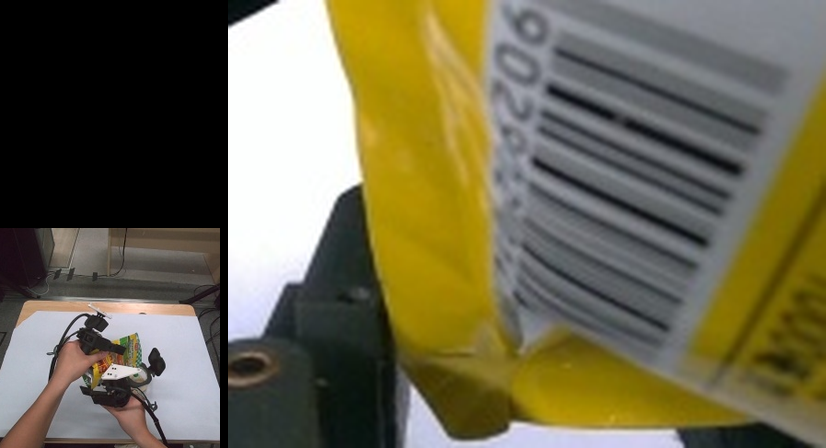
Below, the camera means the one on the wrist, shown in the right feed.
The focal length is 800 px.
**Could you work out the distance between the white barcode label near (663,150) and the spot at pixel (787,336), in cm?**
1.8 cm.

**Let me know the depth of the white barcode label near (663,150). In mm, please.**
60 mm.

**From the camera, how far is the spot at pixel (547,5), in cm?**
5.8 cm.

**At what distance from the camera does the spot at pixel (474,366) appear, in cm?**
8.0 cm.

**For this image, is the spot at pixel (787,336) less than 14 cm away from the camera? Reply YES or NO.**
YES.

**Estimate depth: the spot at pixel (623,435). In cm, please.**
21.4 cm.

